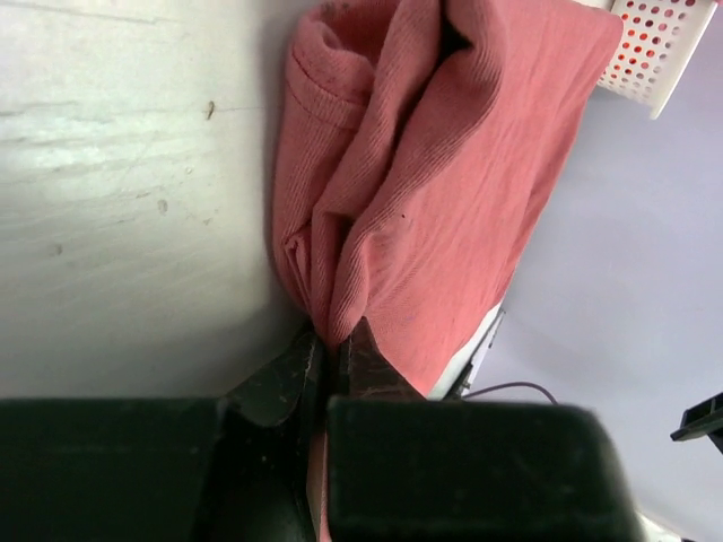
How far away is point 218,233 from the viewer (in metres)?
0.090

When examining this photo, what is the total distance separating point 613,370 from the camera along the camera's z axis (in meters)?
0.783

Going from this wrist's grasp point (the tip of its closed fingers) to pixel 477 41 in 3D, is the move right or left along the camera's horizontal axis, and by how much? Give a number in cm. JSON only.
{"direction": "right", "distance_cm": 3.0}

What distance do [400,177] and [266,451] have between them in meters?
0.066

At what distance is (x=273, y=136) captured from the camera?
0.301ft

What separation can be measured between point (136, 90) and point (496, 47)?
6.7 centimetres

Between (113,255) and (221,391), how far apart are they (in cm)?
5.7

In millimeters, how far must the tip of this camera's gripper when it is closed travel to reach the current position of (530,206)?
190

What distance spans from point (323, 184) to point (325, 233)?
0.011 m

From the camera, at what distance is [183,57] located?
0.067 m

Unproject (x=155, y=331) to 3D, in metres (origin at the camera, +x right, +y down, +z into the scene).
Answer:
(-0.039, 0.011, 0.087)

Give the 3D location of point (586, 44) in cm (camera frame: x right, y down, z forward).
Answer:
(11.2, -11.1, 21.0)

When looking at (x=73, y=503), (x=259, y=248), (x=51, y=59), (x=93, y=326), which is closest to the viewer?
(x=73, y=503)

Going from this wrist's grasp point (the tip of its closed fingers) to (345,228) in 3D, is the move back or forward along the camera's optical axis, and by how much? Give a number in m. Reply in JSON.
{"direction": "back", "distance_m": 0.044}

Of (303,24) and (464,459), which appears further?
(303,24)

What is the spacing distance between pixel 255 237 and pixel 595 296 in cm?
78.5

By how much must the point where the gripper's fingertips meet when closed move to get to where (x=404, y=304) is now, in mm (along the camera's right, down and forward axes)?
(23, -7, 5)

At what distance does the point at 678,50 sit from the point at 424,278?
44.6cm

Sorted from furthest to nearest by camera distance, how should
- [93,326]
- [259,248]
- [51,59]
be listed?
[259,248] > [93,326] > [51,59]

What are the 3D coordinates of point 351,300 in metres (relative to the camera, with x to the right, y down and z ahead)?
(0.000, 0.006, 0.110)

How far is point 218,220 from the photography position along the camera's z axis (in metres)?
0.089

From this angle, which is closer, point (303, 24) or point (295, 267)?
point (303, 24)

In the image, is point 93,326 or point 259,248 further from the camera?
point 259,248

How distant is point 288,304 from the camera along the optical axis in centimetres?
12.7

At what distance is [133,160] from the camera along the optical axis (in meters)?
0.067

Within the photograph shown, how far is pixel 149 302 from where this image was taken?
0.082 metres

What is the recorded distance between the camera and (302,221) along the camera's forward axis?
0.102 m
